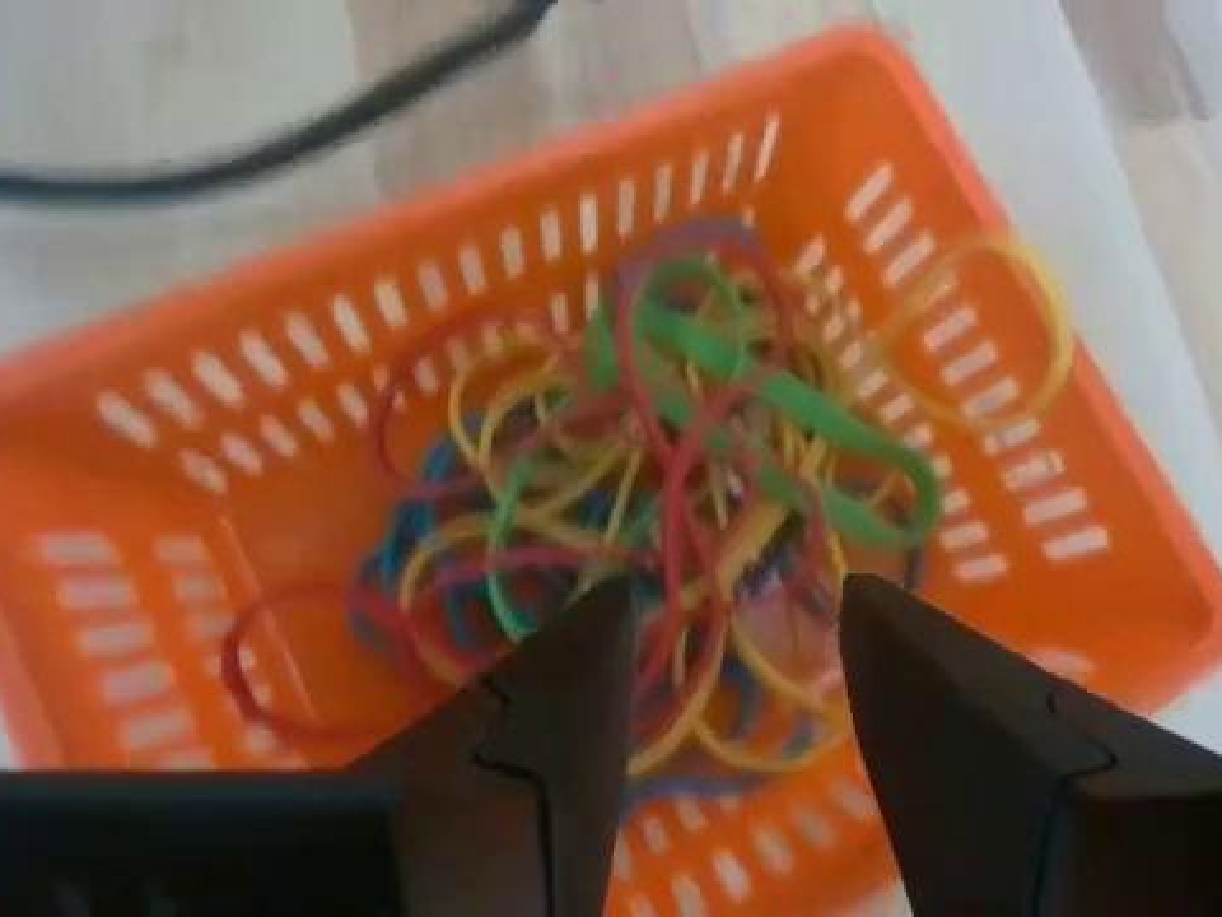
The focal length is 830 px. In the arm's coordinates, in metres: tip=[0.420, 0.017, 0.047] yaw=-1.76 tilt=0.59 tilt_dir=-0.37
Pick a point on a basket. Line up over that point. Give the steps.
Basket: pixel (141, 482)
Spot straight below the gripper: (702, 614)
Gap right in the picture ≈ -0.094 m
Gap up in the picture ≈ 0.021 m
Picture right, in the arm's axes = (cos(yaw), sin(yaw)) = (cos(-1.76), sin(-1.76)) = (-0.188, -0.982)
Picture up, in the arm's axes = (-sin(yaw), cos(yaw)) = (0.982, -0.188)
Move = gap right · picture right + gap up · picture up = -0.094 · (-0.188, -0.982) + 0.021 · (0.982, -0.188) = (0.038, 0.088) m
Goal = tip + move = (0.420, 0.017) + (0.038, 0.088) = (0.458, 0.105) m
Distance to move = √(0.038² + 0.088²) = 0.096 m
Lined up to begin with (within 0.02 m)? 0.096 ≥ 0.02, so no
